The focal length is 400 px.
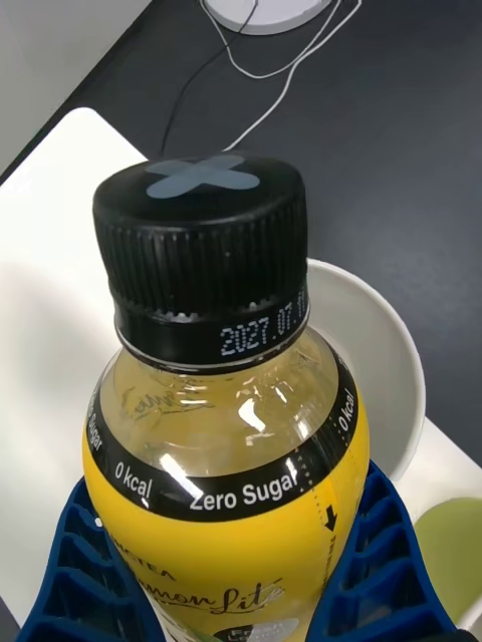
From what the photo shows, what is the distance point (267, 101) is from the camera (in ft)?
4.675

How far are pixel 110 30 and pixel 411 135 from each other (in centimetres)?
127.0

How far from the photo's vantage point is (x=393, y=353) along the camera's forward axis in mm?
310

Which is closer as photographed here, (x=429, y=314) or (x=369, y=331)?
(x=369, y=331)

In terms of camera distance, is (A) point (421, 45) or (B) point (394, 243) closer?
(B) point (394, 243)

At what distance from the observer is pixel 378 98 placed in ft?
4.378

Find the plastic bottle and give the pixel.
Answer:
(223, 402)

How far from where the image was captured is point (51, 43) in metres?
1.452

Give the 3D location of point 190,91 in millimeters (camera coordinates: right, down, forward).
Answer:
(-179, -895, 1504)

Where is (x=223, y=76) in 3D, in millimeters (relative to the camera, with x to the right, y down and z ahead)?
(-51, -941, 1484)

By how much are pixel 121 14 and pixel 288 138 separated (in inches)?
35.90

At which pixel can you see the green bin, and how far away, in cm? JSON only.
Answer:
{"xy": [451, 547], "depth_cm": 39.5}

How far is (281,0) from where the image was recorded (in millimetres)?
1426

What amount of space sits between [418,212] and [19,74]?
1.500 meters

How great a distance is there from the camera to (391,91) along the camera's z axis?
4.360 ft

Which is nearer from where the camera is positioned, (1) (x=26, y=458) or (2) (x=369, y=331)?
(2) (x=369, y=331)

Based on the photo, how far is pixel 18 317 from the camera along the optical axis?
63.7cm

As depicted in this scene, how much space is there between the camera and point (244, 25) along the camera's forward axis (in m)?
1.457

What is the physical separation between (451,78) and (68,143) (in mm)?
1284
